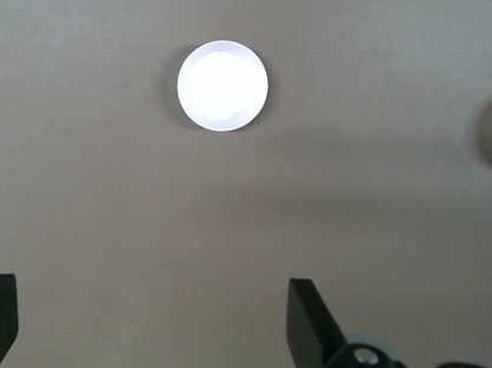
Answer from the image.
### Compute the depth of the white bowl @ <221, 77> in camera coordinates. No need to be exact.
26 in

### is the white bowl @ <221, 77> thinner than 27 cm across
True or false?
True

